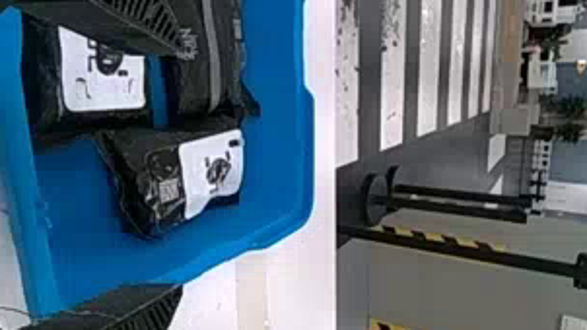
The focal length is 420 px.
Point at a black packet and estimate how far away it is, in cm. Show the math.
Location: (175, 169)
Endpoints: (168, 133), (180, 223)
Size in pixels = sqrt((180 - 168)**2 + (223 - 133)**2) = 91 px
Actual size ~ 6.3 cm
Depth = focal length * actual size / size in pixels = 420 * 6.3 / 91 = 29.1 cm
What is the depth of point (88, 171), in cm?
27.5
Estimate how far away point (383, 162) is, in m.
2.770
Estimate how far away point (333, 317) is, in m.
0.618
